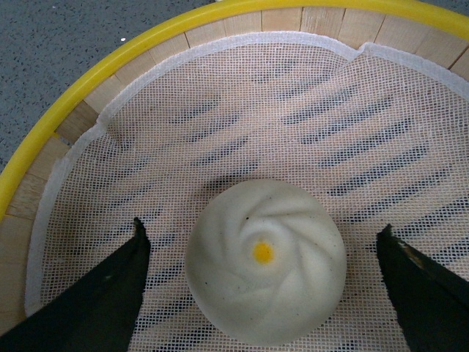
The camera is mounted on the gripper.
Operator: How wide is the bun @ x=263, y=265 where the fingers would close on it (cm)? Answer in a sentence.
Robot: For the bun @ x=263, y=265, the width is 5.3 centimetres.
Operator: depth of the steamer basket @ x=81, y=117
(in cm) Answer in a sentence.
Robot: The distance between the lens and the steamer basket @ x=81, y=117 is 12.3 centimetres.
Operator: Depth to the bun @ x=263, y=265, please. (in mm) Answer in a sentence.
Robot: The estimated depth of the bun @ x=263, y=265 from the camera is 86 millimetres.
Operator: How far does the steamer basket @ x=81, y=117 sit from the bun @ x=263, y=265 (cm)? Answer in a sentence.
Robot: Measured point to point, the bun @ x=263, y=265 and the steamer basket @ x=81, y=117 are 9.6 centimetres apart.
